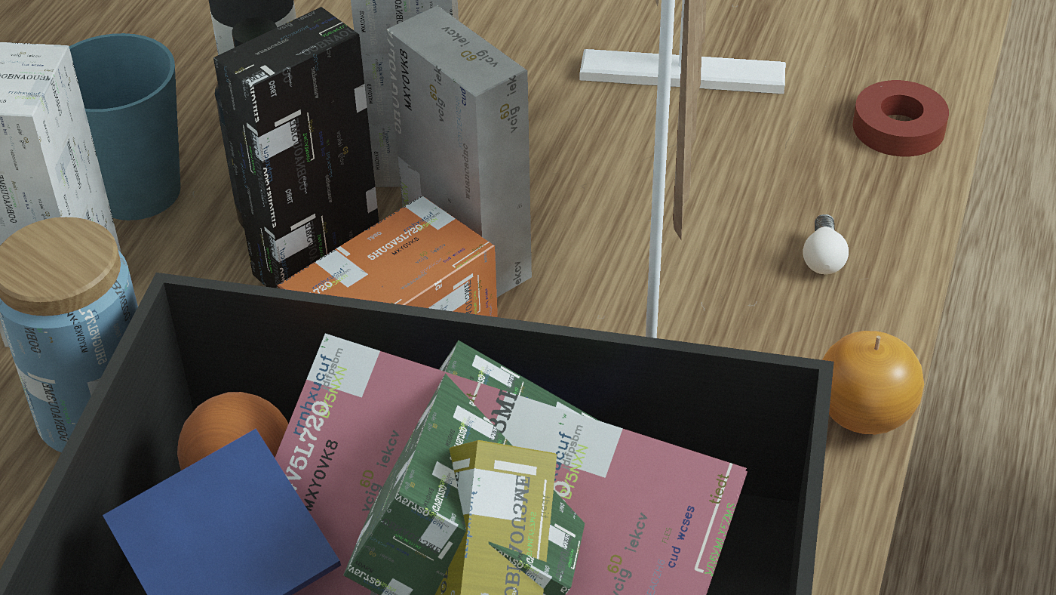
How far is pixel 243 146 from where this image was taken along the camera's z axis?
3.478 feet

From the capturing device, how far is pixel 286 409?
104.0cm

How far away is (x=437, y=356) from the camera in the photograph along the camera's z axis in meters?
0.978

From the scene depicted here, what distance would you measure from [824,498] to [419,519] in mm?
307

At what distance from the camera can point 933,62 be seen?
1.323 metres

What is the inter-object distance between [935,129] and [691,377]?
0.393 m

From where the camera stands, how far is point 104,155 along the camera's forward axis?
115.0cm

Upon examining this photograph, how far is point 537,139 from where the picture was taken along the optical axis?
126.2 centimetres

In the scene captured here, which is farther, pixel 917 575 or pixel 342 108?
pixel 917 575

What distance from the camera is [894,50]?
1.336 meters

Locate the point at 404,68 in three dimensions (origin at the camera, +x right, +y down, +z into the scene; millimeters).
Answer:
(-79, -147, 1067)

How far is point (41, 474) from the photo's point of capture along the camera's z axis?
103.2 cm

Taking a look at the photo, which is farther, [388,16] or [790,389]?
[388,16]

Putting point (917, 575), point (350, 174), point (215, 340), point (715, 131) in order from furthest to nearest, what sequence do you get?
point (917, 575) → point (715, 131) → point (350, 174) → point (215, 340)

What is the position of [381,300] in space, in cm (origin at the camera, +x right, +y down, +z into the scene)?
(-9.1, 0.2, 102.7)

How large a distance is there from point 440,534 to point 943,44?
28.52 inches

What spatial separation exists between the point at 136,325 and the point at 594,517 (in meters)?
0.292
